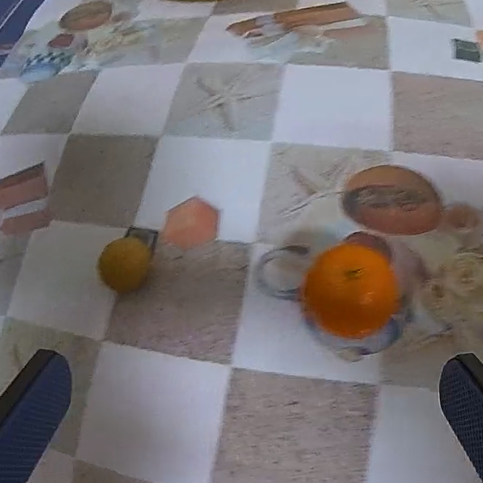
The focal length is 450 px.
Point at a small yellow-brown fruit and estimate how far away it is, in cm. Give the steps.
Pixel: (123, 264)
Opposite edges: (105, 285), (145, 244)
Apparent span = √((145 − 105)² + (285 − 244)²) = 57 px
Real span ≈ 2.8 cm
Depth = focal length × real span / apparent span = 450 × 2.8 / 57 = 22.1 cm
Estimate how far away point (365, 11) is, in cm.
29.1
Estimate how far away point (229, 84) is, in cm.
27.0
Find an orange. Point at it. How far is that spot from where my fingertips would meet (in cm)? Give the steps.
Where the fingertips would meet: pixel (251, 339), depth ≈ 13.1 cm
Orange: pixel (351, 298), depth ≈ 17.1 cm
Forward = object depth − fingertip depth = 17.1 − 13.1 = 4.0 cm
Right of the fingertips ≈ 3.9 cm
Down from the fingertips ≈ -0.5 cm
Total distance = √(forward² + right² + down²) = √(4.0² + 3.9² + (-0.5)²) = 5.6 cm
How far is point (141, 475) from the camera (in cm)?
17.5
